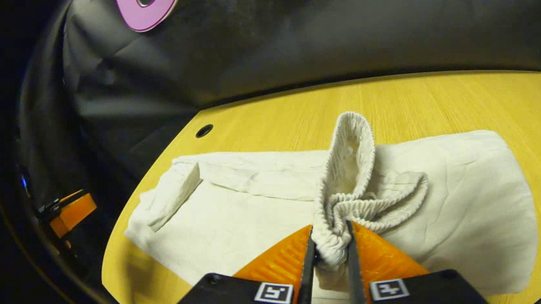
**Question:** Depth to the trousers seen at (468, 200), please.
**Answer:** roughly 12.3 centimeters

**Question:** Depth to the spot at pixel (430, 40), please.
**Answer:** roughly 28.7 centimeters

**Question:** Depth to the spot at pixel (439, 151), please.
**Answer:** roughly 17.6 centimeters

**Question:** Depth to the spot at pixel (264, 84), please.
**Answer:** roughly 54.9 centimeters

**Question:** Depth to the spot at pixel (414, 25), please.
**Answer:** roughly 27.7 centimeters

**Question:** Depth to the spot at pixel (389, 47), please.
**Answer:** roughly 34.7 centimeters

